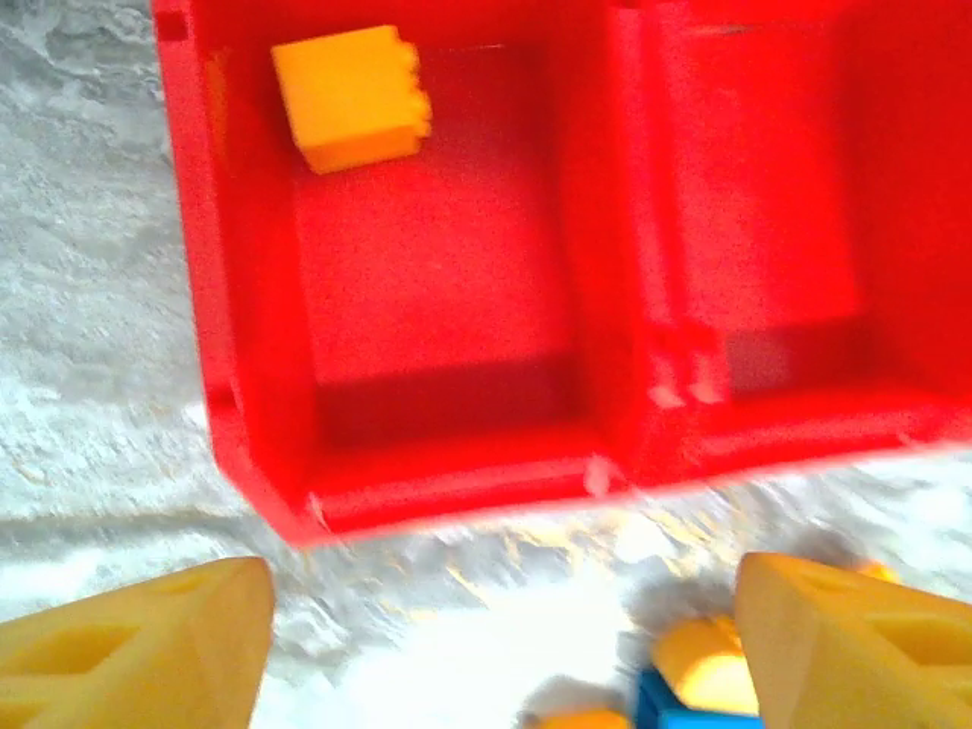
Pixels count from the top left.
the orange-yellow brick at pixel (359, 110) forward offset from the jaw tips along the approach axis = 13.4cm
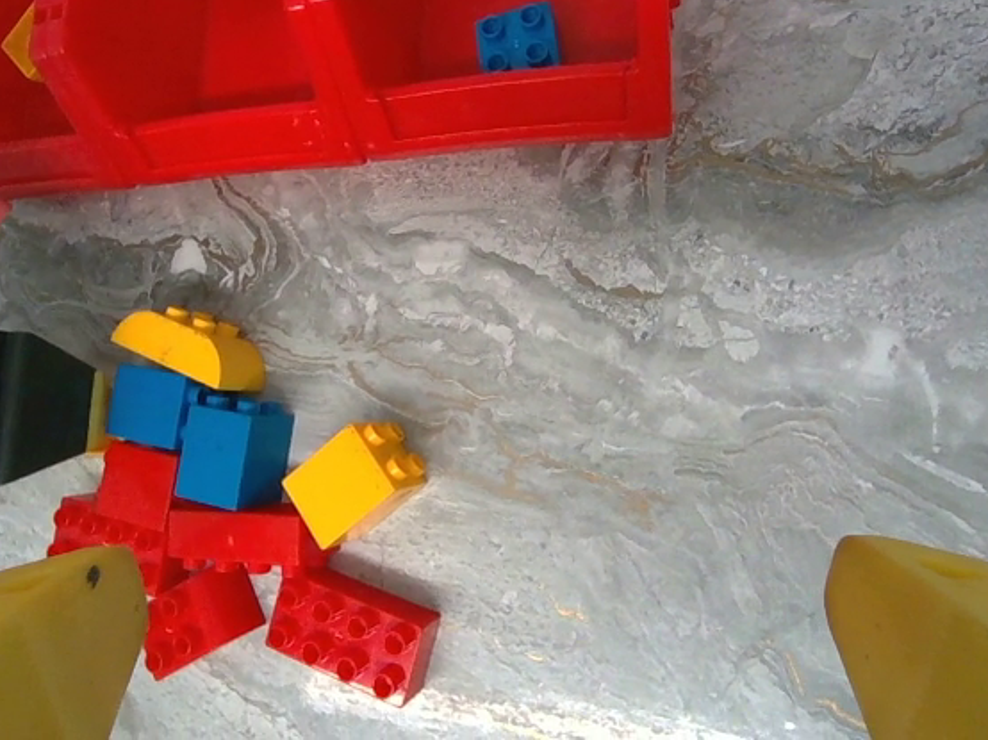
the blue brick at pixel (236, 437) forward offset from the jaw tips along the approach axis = 16.4cm
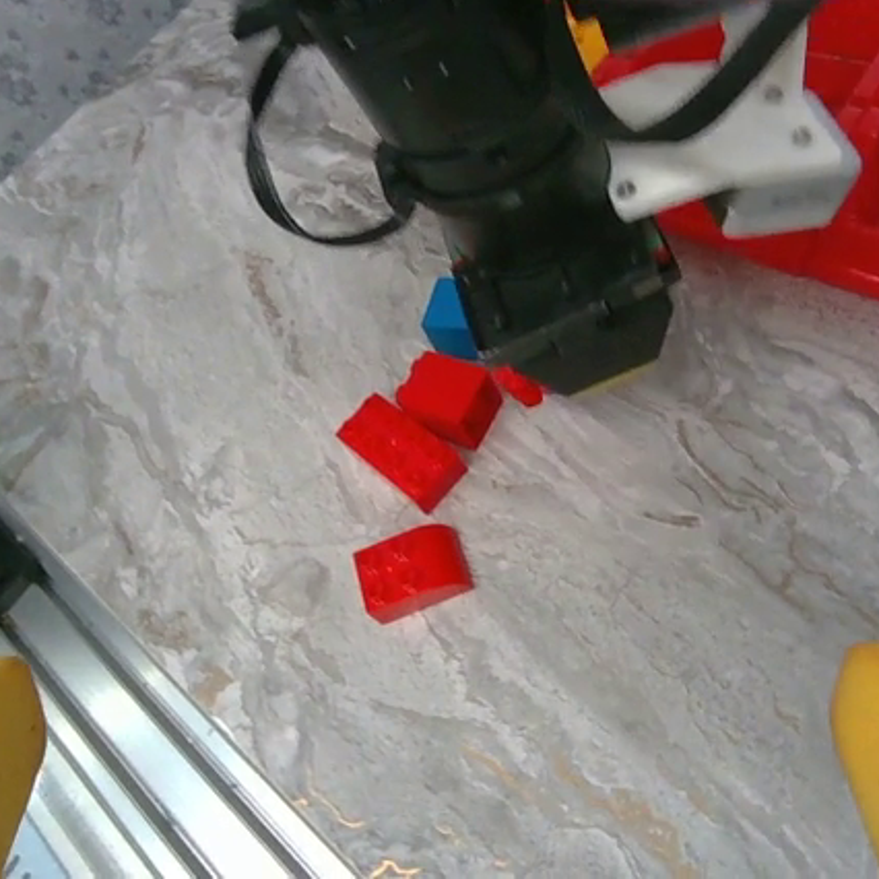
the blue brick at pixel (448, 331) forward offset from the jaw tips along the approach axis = 32.0cm
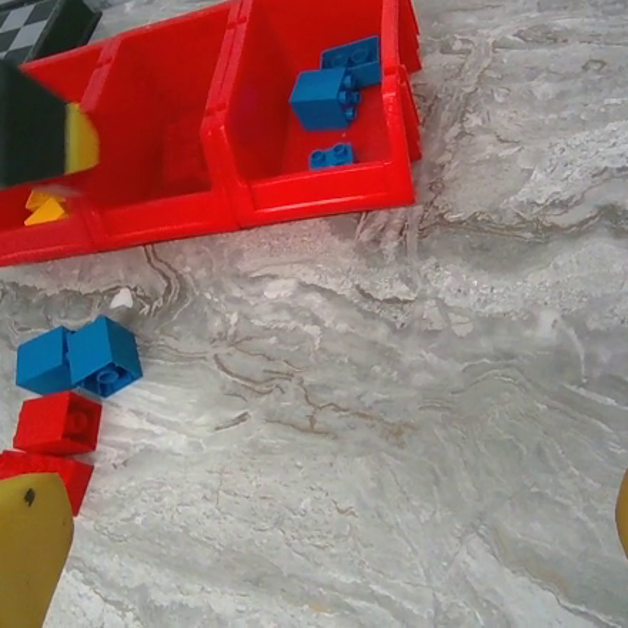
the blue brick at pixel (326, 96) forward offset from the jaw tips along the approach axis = 35.0cm
